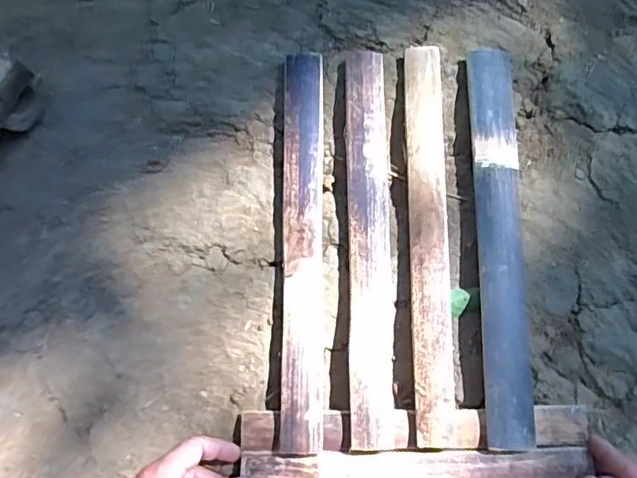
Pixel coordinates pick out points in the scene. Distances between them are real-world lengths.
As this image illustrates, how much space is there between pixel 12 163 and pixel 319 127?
289 mm

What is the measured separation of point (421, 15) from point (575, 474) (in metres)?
0.435

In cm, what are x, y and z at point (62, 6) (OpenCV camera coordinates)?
(-25.5, -23.3, 58.5)

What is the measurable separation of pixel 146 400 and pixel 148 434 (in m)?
0.029

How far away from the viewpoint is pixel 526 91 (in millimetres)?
521

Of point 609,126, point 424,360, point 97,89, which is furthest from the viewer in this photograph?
point 97,89

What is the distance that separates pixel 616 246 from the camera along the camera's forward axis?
1.614 feet

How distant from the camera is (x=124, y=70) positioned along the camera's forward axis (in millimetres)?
565

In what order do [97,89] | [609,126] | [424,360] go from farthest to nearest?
1. [97,89]
2. [609,126]
3. [424,360]

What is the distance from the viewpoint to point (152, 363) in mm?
502

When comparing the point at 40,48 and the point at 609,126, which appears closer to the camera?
the point at 609,126

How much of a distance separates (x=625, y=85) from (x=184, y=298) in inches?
17.96

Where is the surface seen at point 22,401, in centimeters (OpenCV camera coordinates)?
(-25.5, 14.1, 50.6)

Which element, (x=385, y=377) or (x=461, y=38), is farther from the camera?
(x=461, y=38)

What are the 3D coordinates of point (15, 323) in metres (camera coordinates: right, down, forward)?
(-0.269, 0.076, 0.524)

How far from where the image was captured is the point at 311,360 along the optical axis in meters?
0.470

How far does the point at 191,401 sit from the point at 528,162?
0.370m

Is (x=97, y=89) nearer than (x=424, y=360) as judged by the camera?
No

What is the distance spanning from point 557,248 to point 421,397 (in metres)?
0.182

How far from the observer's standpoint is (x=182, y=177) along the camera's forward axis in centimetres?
53.6

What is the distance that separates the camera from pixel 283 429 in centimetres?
45.9

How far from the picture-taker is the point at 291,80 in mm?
522

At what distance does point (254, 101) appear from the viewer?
0.543 metres
